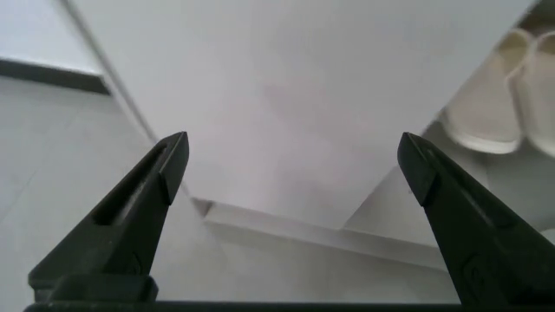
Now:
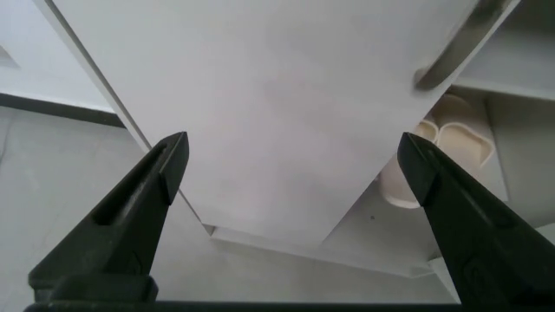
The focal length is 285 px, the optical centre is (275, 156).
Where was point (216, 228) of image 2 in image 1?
[211, 205]
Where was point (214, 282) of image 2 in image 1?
[208, 274]
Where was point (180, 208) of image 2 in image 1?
hidden
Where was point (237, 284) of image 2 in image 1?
[235, 276]
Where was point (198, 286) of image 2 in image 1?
[188, 278]
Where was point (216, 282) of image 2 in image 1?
[210, 273]
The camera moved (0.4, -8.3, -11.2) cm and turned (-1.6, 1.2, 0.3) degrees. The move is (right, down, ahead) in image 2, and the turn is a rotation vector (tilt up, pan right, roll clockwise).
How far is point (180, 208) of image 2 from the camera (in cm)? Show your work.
Same point in image 1: hidden, so can't triangulate
Depth by eye: about 72.7 cm
